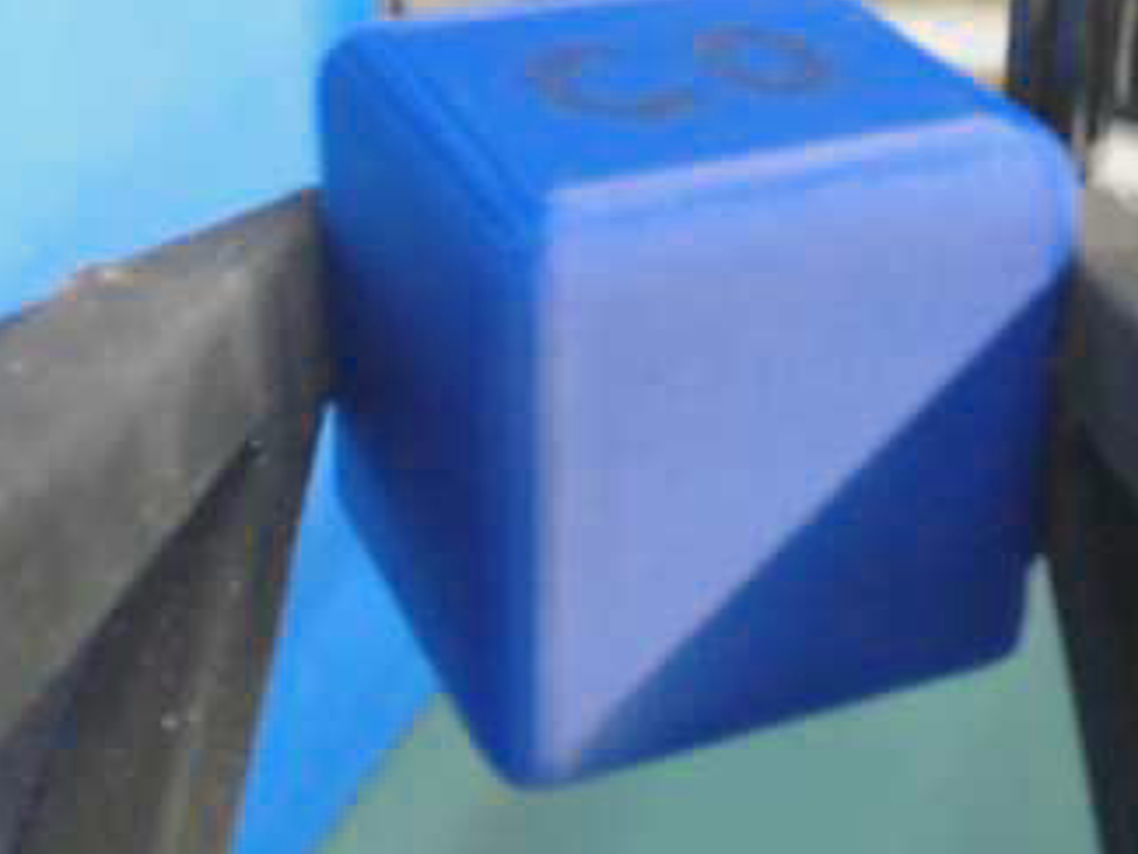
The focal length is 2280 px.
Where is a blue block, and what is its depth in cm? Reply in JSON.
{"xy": [698, 274], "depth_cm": 13.2}
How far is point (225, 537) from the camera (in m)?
0.135
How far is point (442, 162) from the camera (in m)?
0.136
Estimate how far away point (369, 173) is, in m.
0.146
